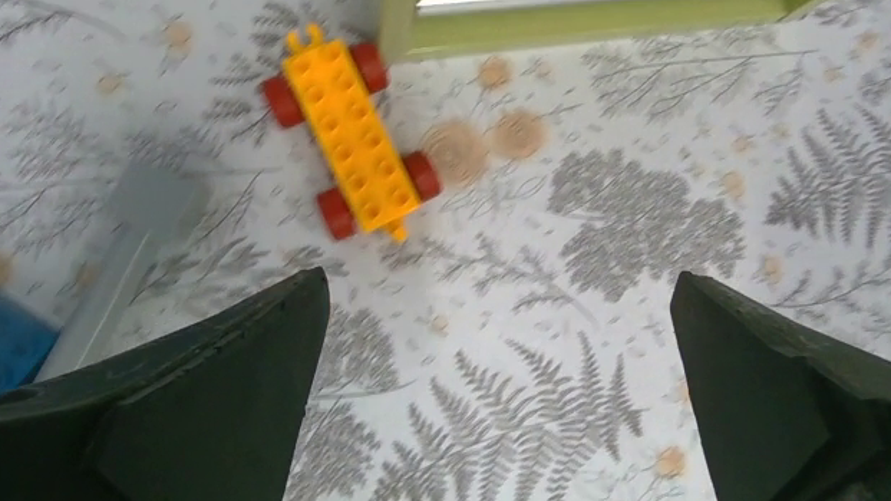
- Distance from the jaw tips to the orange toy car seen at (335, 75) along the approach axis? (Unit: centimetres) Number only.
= 16.9
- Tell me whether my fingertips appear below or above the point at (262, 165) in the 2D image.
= below
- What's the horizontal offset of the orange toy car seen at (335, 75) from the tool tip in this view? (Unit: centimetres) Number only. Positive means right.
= -8.6
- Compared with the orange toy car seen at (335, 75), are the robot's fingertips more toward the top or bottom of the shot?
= bottom
